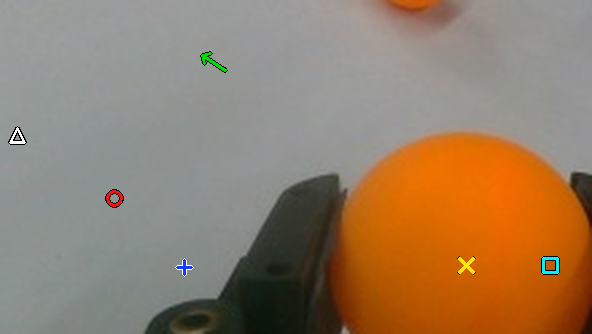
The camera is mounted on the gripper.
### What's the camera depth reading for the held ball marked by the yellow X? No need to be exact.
I'd say 6 cm.

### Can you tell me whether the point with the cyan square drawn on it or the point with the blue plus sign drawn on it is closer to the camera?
Closer: the point with the cyan square drawn on it

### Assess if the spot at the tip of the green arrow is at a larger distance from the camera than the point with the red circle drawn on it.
Yes

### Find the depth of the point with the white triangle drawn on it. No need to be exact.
I'd say 21 cm.

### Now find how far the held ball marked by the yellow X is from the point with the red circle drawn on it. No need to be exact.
Close to 16 cm.

